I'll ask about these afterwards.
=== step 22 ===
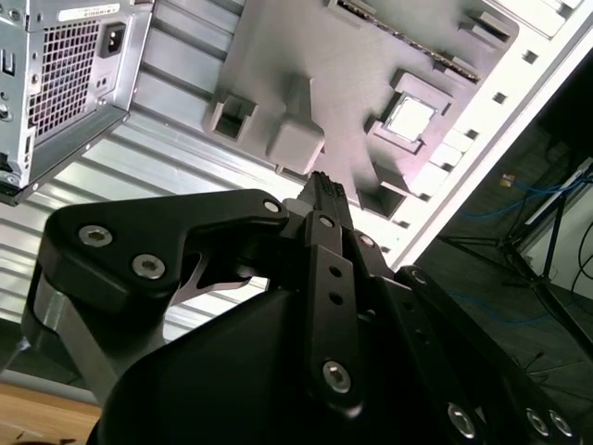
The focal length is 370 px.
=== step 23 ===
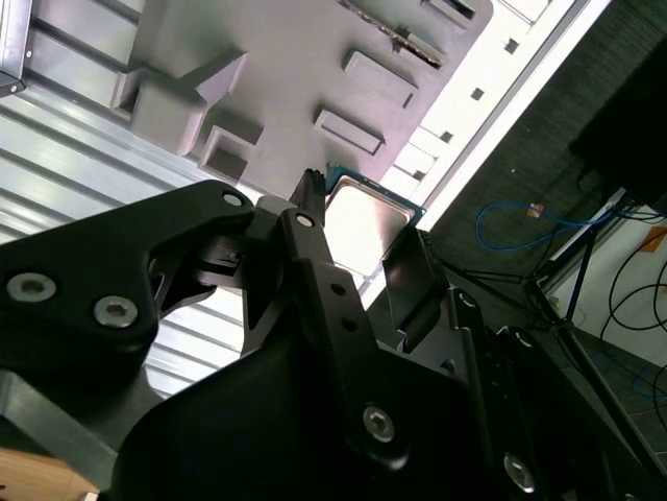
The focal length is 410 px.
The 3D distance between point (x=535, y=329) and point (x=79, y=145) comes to 163 centimetres.
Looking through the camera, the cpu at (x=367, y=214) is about 16 centimetres away.
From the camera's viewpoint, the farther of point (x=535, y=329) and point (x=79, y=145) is point (x=535, y=329).
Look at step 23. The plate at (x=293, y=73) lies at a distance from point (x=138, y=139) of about 14 centimetres.
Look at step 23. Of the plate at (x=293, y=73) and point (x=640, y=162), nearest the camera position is the plate at (x=293, y=73).
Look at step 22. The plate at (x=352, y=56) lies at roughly 32 centimetres from the camera.
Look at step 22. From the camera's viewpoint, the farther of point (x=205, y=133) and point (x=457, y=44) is point (x=205, y=133).
